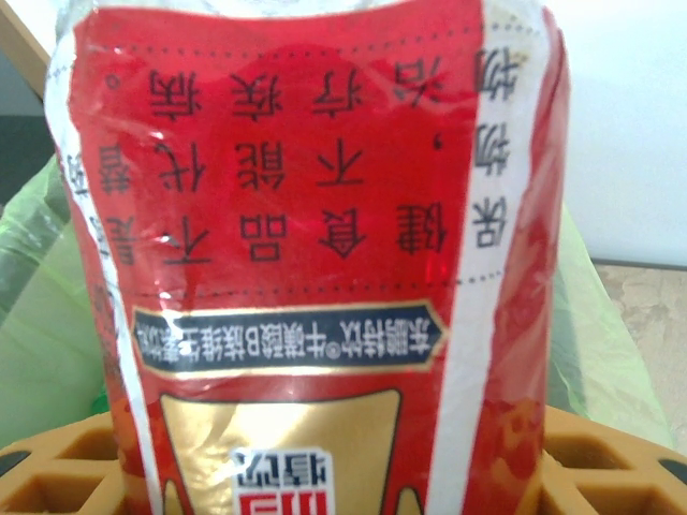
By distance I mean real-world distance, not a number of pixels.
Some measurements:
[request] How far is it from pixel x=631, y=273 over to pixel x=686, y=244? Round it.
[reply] My estimate is 0.05 m.
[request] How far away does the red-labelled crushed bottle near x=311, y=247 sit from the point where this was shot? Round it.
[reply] 0.05 m, roughly.
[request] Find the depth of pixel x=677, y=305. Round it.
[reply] That's 0.42 m.
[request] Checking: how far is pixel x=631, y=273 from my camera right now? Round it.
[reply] That's 0.45 m.
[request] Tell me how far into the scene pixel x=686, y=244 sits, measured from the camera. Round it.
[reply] Roughly 0.42 m.
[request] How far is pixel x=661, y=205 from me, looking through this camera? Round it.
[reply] Maybe 0.39 m.
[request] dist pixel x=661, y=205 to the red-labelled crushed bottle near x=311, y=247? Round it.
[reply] About 0.46 m apart.
